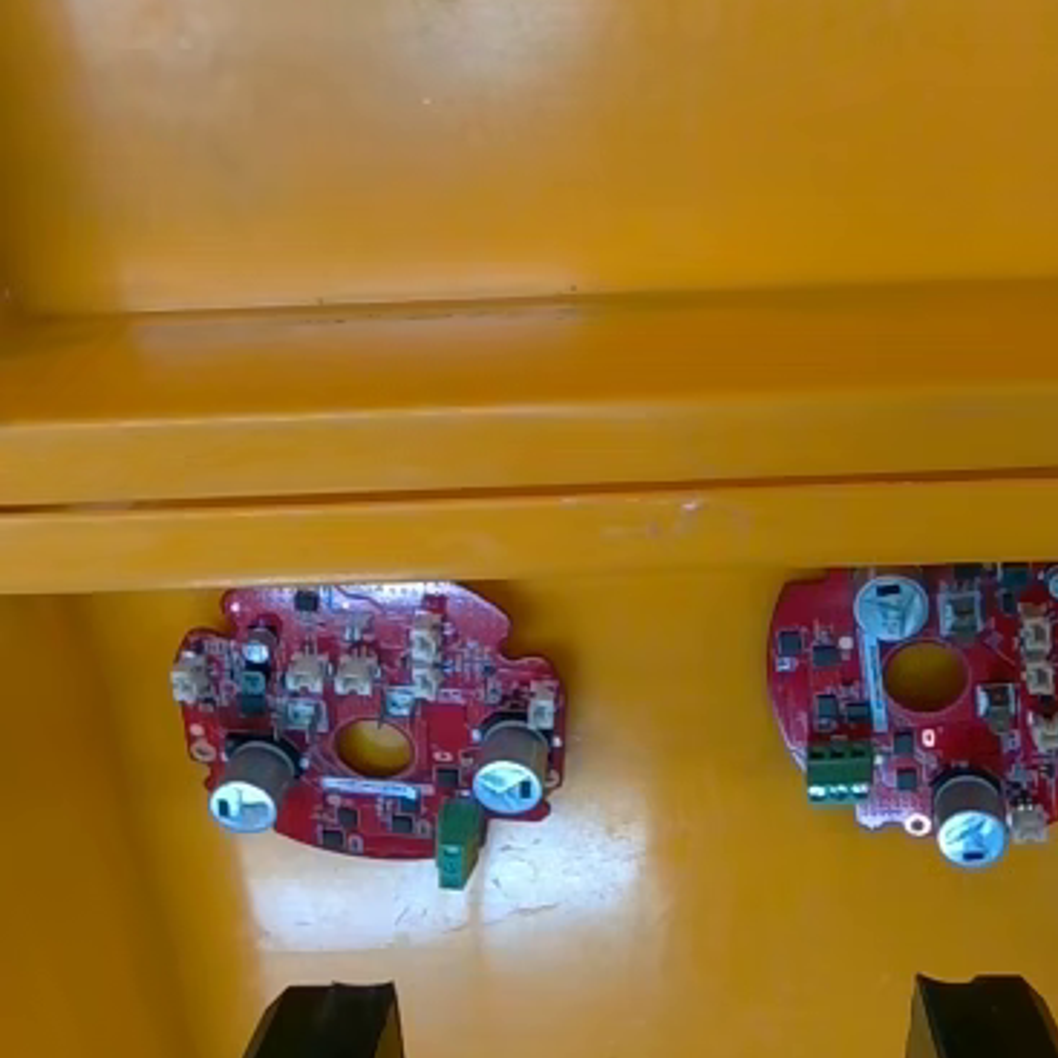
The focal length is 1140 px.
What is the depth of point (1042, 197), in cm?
23.7
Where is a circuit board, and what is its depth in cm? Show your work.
Location: (373, 719)
Endpoints: (187, 728), (564, 715)
Span in pixels = √((564 − 187)² + (728 − 715)²) = 377 px
Actual span ≈ 9.1 cm
Depth = focal length × actual span ÷ span in pixels = 1140 × 9.1 ÷ 377 = 27.5 cm
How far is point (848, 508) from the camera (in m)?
0.192
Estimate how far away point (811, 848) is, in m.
0.294
